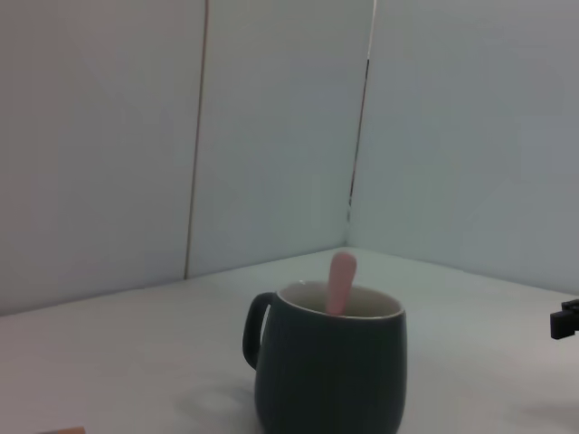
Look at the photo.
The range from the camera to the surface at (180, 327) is 51.6 cm.
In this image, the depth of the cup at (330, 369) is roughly 31.4 cm.
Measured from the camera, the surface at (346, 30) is 87.9 cm away.
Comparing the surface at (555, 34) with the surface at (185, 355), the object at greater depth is the surface at (555, 34).
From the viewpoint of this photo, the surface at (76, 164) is 52.6 cm away.
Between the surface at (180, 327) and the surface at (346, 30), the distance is 57.7 cm.
